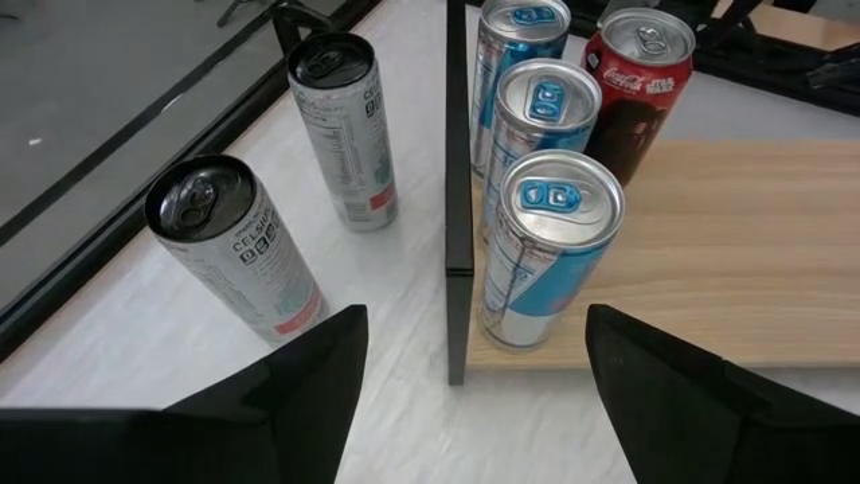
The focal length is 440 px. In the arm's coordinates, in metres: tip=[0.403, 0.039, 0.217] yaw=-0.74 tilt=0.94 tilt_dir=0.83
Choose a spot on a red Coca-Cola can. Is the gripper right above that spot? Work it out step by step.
Red Coca-Cola can: pixel (637, 84)
Going straight down, the gripper lands at: (447, 455)
Offset right in the image ~ 0.105 m
Offset up in the image ~ 0.169 m
Image right, in the arm's axes = (cos(yaw), sin(yaw)) = (cos(-0.74), sin(-0.74)) = (0.738, -0.674)
Image up, in the arm's axes = (-sin(yaw), cos(yaw)) = (0.674, 0.738)
Move = offset right * image right + offset up * image up = 0.105 * (0.738, -0.674) + 0.169 * (0.674, 0.738) = (0.191, 0.054) m
New position = tip + move = (0.403, 0.039) + (0.191, 0.054) = (0.594, 0.093) m
Distance to move = sqrt(0.191**2 + 0.054**2) = 0.198 m
Lined up (within 0.02 m)? 0.198 >= 0.02, so no
